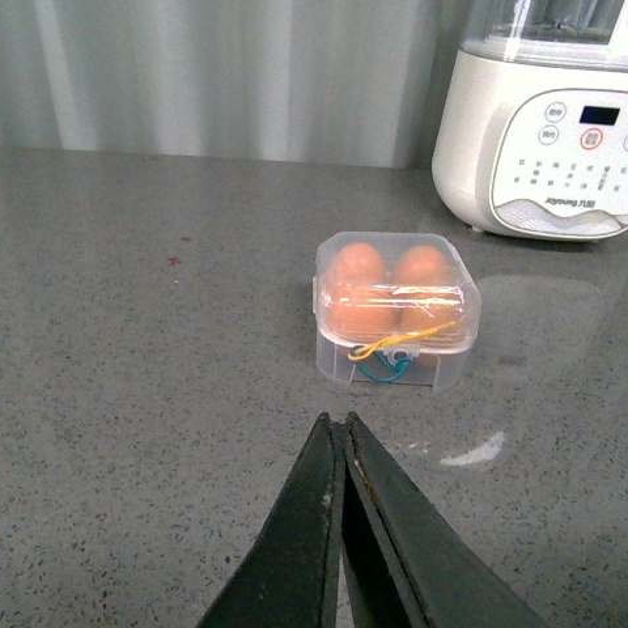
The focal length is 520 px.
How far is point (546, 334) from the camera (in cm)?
38.7
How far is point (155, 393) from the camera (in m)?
0.31
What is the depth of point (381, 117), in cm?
71.2
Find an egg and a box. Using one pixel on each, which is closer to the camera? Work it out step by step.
Egg: at (421, 267), depth ~ 34.1 cm
Box: at (395, 295), depth ~ 30.6 cm
Comparison: 30.6 < 34.1
Answer: box
